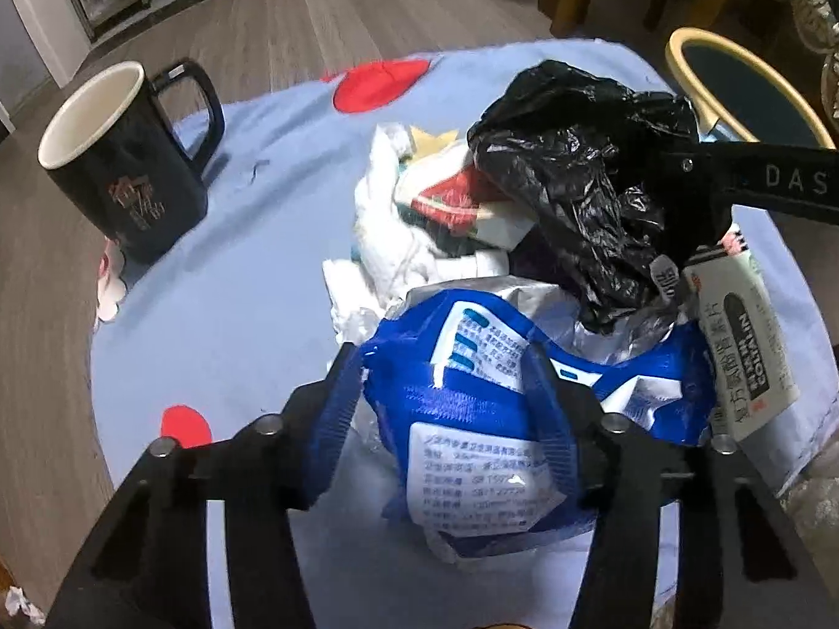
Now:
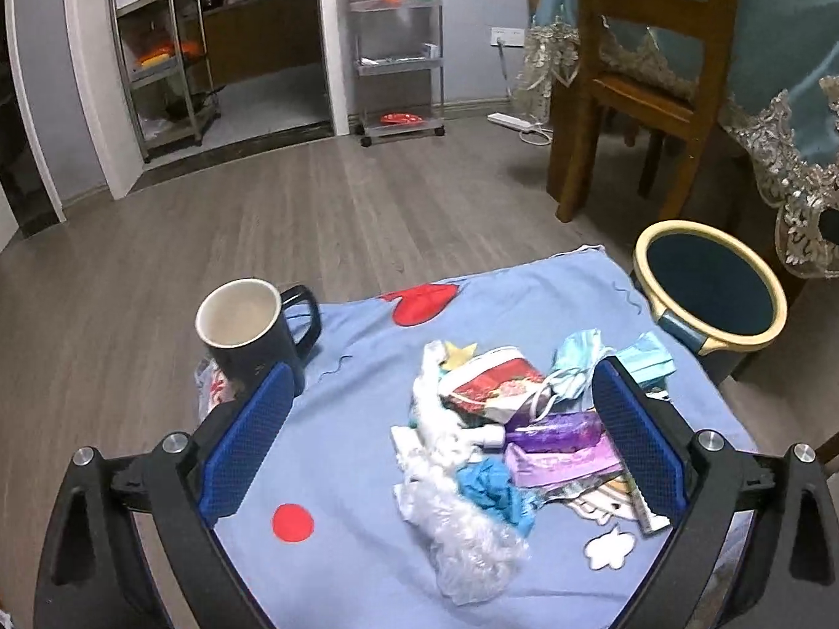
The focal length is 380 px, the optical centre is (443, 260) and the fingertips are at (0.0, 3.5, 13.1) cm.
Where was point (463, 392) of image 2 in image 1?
[437, 196]
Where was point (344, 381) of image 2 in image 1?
[256, 196]
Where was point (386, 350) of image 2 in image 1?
[320, 145]
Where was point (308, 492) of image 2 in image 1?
[201, 380]
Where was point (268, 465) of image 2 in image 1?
[151, 343]
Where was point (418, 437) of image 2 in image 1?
[363, 276]
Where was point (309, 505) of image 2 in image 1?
[206, 407]
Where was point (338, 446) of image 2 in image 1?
[245, 299]
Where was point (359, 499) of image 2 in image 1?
[273, 391]
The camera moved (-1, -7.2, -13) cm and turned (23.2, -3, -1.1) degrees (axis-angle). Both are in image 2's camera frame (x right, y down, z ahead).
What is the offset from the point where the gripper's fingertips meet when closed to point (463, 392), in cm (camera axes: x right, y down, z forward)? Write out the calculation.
Same point in image 1: (437, 196)
Lens distortion: too large to triangulate
Estimated depth ≈ 32.1 cm
Right of the camera ≈ 1.8 cm
Down from the camera ≈ 11.7 cm
Offset = (right, down, depth) - fingertips = (1.8, 11.7, 32.1) - (0.0, 3.5, 13.1) = (1.8, 8.2, 19.0) cm
Between the fingers? no
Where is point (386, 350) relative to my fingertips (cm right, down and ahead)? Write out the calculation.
Same point in image 1: (320, 145)
Lens distortion: too large to triangulate
Estimated depth ≈ 38.6 cm
Right of the camera ≈ -5.9 cm
Down from the camera ≈ 9.4 cm
Offset = (right, down, depth) - fingertips = (-5.9, 9.4, 38.6) - (0.0, 3.5, 13.1) = (-5.9, 5.9, 25.5) cm
Between the fingers? no
